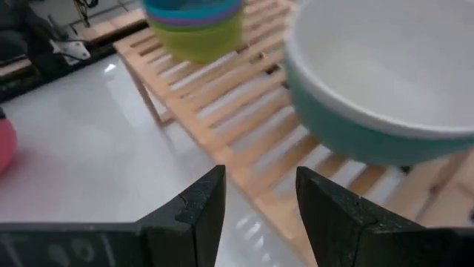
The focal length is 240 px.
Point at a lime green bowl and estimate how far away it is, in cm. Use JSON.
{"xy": [204, 37], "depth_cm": 25.7}
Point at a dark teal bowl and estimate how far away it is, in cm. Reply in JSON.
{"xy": [348, 137], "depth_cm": 14.4}
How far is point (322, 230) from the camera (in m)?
0.077
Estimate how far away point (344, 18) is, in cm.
19.1
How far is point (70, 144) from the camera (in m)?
0.459
